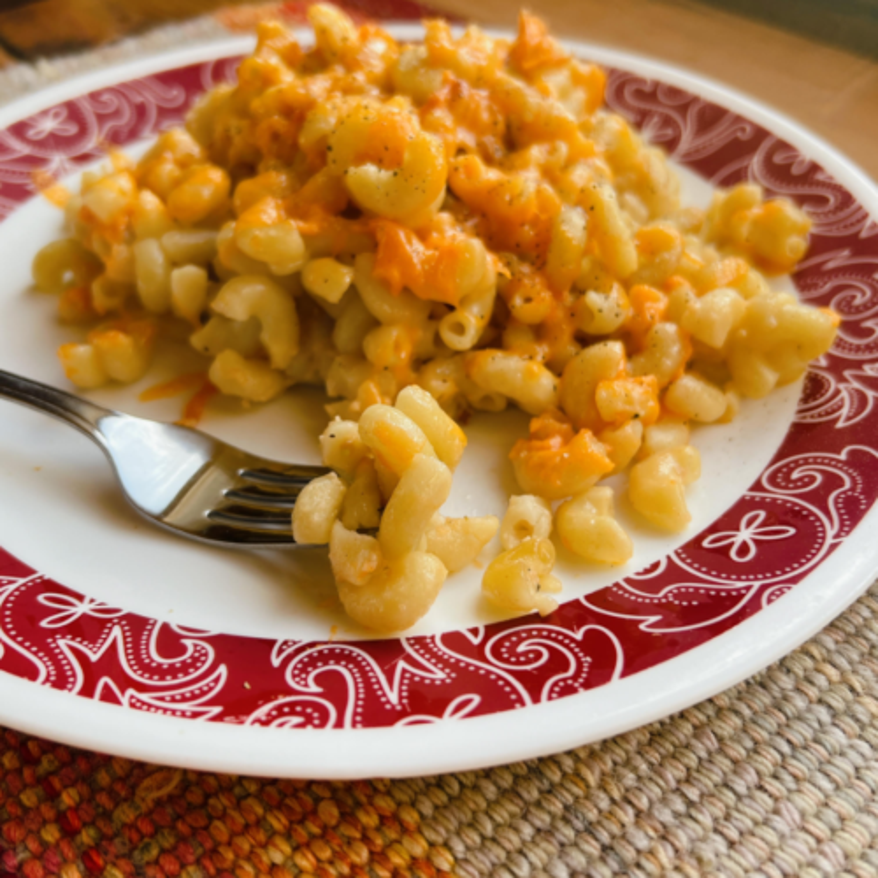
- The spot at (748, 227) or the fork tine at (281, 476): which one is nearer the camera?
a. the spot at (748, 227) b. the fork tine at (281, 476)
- b
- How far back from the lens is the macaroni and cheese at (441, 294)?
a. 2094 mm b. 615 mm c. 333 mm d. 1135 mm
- c
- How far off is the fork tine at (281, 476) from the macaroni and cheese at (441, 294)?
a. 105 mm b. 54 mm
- b
